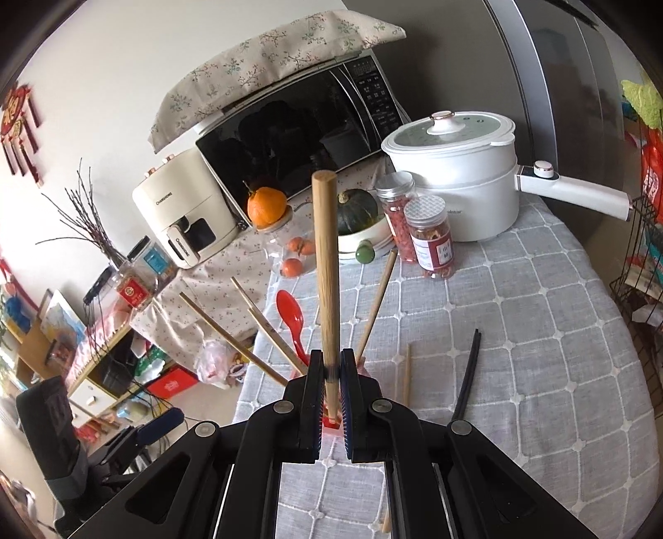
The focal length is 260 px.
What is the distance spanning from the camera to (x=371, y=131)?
0.501 meters

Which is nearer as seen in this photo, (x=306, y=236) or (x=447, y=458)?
(x=447, y=458)

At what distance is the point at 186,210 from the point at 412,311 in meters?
0.562

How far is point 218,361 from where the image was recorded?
0.646 metres

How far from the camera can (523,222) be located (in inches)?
13.72

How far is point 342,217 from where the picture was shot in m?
0.433

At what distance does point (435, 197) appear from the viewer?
0.307 metres

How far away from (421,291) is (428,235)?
91 millimetres

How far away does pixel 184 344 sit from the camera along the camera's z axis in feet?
2.345

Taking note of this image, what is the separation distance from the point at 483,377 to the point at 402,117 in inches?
22.82

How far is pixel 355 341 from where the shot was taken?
0.359 m

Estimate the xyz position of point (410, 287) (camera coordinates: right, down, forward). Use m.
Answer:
(0.118, -0.007, 0.382)

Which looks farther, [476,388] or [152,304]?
[152,304]

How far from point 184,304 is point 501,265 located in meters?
0.752

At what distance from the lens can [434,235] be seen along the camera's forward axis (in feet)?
1.026

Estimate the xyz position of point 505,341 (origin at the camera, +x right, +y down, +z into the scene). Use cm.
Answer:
(20.7, 5.9, 25.5)

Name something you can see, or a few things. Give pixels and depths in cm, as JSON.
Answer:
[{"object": "glossy red spoon", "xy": [292, 316], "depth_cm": 24.2}, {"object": "round wooden chopstick", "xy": [325, 269], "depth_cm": 8.5}]

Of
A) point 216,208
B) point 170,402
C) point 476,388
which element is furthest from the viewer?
point 170,402
